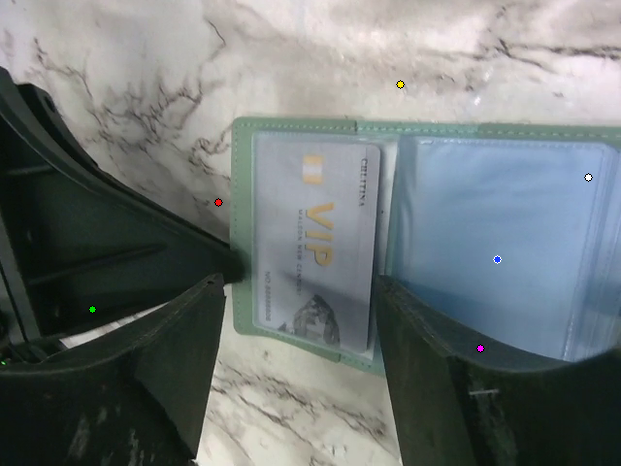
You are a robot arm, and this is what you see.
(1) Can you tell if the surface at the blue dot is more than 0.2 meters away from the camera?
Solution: no
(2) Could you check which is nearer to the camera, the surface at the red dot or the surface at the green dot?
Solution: the surface at the green dot
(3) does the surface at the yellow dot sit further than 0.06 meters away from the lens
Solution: yes
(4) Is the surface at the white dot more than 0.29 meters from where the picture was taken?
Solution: no
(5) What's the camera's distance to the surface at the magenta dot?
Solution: 0.078 meters
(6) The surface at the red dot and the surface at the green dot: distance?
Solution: 0.073 meters
